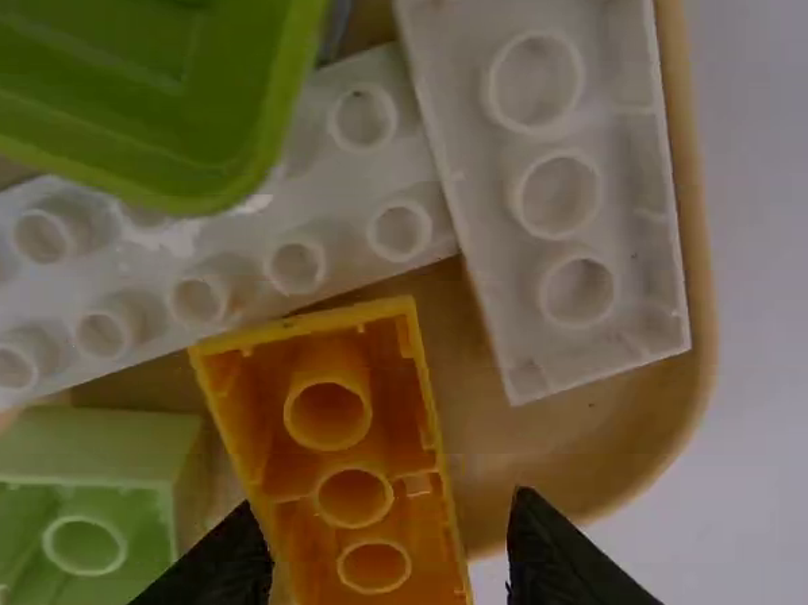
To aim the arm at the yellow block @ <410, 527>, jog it 0.4 cm to the right and 0.0 cm down.
